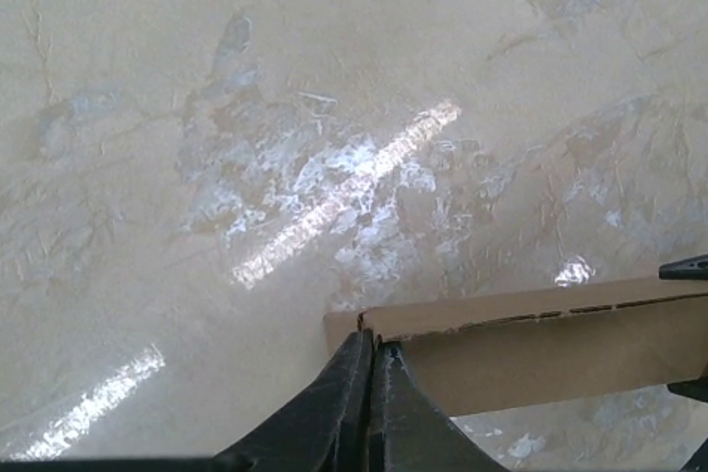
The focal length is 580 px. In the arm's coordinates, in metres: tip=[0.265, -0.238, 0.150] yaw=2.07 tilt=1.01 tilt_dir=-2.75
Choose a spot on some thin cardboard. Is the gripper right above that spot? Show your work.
Thin cardboard: at (497, 352)
Going straight down, the gripper lands at: (340, 347)
Gap right in the image ≈ 0.031 m
Gap up in the image ≈ -0.001 m
Image right, in the arm's axes = (cos(yaw), sin(yaw)) = (cos(2.07), sin(2.07)) = (-0.479, 0.878)
Image up, in the arm's axes = (-sin(yaw), cos(yaw)) = (-0.878, -0.479)
Move = gap right × image right + gap up × image up = 0.031 × (-0.479, 0.878) + (-0.001) × (-0.878, -0.479) = (-0.014, 0.028) m
New position = tip + move = (0.265, -0.238) + (-0.014, 0.028) = (0.251, -0.210) m
Distance to move = √((-0.014)² + 0.028²) = 0.031 m
Lined up (within 0.02 m)? 0.031 ≥ 0.02, so no
